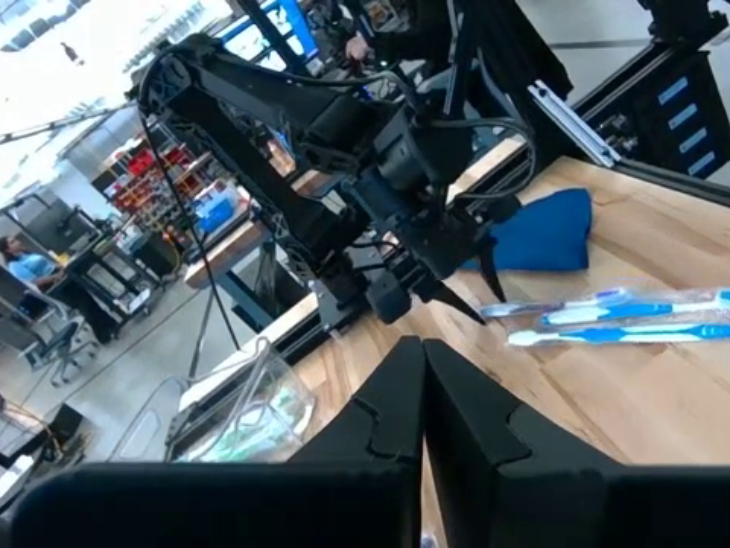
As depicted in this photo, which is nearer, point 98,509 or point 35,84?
point 98,509

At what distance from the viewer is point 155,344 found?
4.446 m

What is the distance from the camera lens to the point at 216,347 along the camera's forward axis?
347.4 centimetres

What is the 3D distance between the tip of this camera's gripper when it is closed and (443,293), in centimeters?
40.7

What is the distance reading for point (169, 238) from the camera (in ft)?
17.817

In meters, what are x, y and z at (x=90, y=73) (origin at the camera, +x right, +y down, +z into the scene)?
(-2.588, -1.890, 4.753)

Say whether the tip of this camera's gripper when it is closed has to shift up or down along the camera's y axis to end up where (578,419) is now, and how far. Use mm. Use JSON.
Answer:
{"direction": "down", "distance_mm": 94}

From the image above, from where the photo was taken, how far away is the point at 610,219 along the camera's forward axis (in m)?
0.523

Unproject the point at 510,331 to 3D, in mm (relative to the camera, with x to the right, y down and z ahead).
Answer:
(150, 59, 502)

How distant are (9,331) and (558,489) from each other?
6083mm

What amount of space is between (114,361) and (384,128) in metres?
5.135

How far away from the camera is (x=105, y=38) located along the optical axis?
469.8 cm

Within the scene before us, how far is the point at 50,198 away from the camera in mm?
4926

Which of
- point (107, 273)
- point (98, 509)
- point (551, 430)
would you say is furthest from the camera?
point (107, 273)

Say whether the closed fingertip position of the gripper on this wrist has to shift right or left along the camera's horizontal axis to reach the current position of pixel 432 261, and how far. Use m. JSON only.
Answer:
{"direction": "right", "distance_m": 0.048}

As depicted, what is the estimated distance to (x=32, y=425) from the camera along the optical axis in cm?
389.2

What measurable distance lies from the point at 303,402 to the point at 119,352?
16.510 feet

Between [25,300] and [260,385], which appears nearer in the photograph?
[260,385]

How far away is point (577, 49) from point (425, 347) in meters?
3.888

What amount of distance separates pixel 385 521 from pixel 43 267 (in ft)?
19.267

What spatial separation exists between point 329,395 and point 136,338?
16.176 feet

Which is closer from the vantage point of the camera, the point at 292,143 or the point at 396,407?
the point at 396,407

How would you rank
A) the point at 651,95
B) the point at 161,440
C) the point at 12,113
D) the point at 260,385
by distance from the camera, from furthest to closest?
the point at 12,113, the point at 161,440, the point at 651,95, the point at 260,385

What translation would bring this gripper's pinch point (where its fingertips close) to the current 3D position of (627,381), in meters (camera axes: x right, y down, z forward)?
(0.190, 0.064, 0.264)

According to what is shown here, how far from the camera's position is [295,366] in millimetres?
745

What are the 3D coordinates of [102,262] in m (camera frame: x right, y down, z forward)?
(-2.714, -0.118, 5.215)

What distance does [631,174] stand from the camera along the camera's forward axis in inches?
21.86
